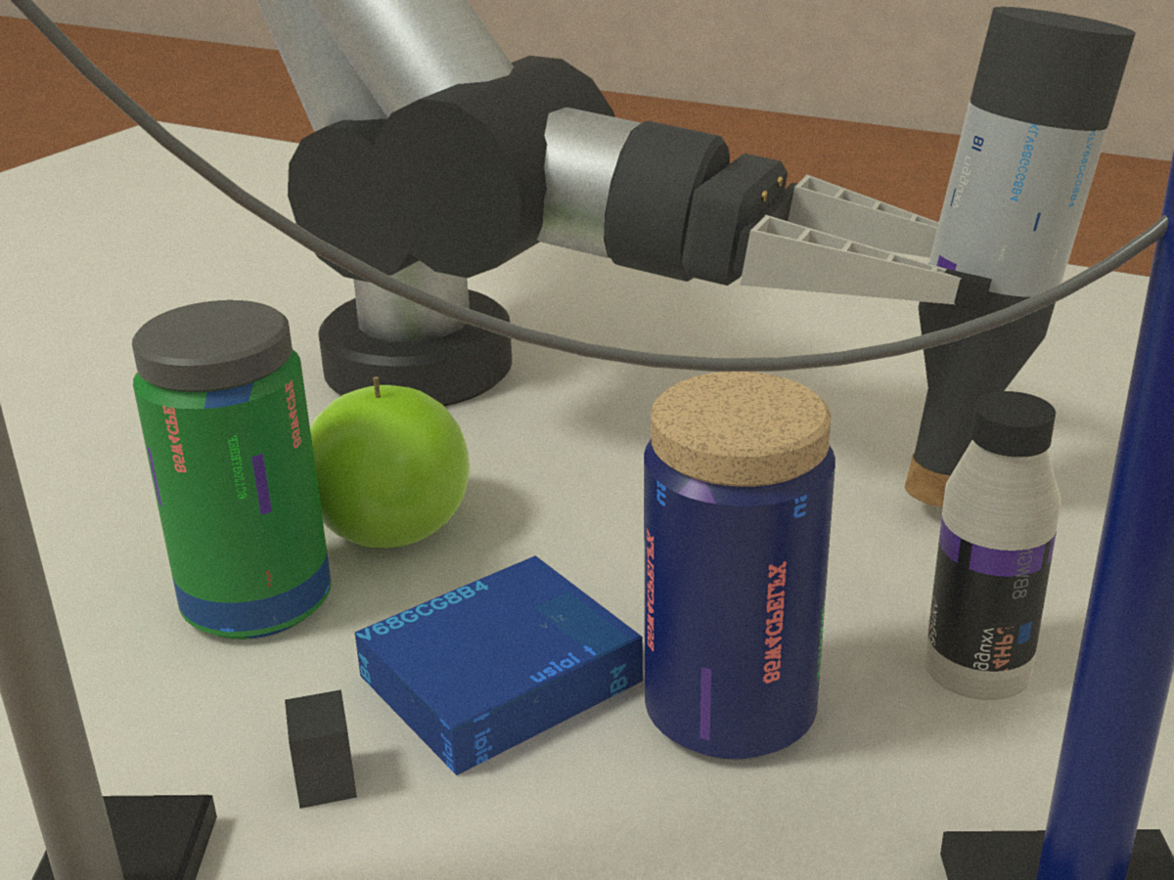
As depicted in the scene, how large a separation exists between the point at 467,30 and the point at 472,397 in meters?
0.222

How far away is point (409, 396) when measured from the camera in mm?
654

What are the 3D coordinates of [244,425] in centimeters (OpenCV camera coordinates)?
(-14.0, -0.6, 55.6)

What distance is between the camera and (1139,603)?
1.255ft

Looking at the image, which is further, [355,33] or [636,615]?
[355,33]

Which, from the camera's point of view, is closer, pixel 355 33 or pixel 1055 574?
pixel 1055 574

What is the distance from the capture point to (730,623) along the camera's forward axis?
19.52 inches

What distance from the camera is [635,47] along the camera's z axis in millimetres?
3878

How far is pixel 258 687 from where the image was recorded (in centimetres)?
58.0

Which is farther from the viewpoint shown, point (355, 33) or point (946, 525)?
point (355, 33)

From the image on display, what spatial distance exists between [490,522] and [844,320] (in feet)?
1.077

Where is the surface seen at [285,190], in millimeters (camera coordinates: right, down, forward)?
(-260, -215, 1171)

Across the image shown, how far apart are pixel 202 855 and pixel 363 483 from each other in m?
0.192

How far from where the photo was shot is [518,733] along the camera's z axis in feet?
1.776

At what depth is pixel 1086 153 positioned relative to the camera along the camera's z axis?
583 mm

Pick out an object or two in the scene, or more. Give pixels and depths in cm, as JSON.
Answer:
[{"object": "jar", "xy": [736, 561], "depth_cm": 48.3}, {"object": "box", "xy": [498, 661], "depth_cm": 55.2}]

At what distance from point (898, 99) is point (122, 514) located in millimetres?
3178

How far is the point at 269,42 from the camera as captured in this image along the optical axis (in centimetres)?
455.9
